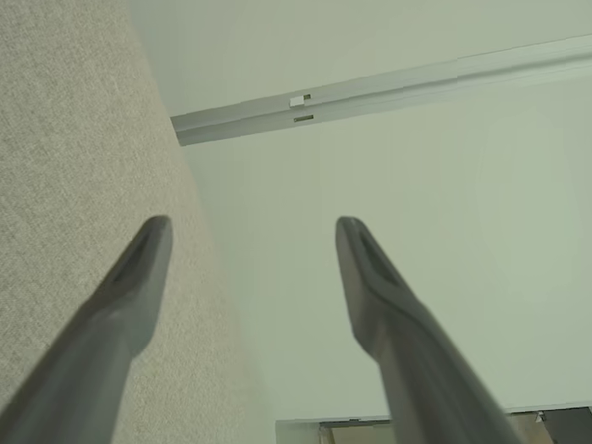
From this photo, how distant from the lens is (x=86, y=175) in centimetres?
23.0

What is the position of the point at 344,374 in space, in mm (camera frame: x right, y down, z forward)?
(126, 402, 1139)

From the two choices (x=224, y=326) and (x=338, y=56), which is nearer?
(x=224, y=326)

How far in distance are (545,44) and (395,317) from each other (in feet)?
2.425

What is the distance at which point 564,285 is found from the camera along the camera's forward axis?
3.106ft

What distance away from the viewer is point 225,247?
90.2 centimetres

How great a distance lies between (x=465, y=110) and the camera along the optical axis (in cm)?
73.2

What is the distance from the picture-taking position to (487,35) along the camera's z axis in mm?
655

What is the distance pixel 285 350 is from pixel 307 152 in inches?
22.03

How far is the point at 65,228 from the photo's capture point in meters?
0.207

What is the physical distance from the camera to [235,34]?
0.642 meters

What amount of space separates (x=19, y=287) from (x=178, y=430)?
199 millimetres

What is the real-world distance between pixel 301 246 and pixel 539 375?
71.5 cm

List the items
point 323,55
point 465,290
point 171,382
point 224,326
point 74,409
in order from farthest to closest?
1. point 465,290
2. point 323,55
3. point 224,326
4. point 171,382
5. point 74,409

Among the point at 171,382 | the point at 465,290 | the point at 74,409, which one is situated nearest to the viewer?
the point at 74,409

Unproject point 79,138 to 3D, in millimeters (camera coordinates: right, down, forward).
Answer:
(-126, -49, 227)

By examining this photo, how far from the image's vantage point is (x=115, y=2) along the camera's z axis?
0.970 ft

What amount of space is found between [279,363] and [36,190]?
101.7cm

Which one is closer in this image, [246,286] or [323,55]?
[323,55]

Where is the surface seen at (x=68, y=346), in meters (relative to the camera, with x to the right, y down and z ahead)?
(-0.038, 0.021, 0.066)

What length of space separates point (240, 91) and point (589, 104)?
0.570 m

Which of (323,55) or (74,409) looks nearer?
(74,409)

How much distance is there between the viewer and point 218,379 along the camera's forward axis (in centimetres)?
43.0
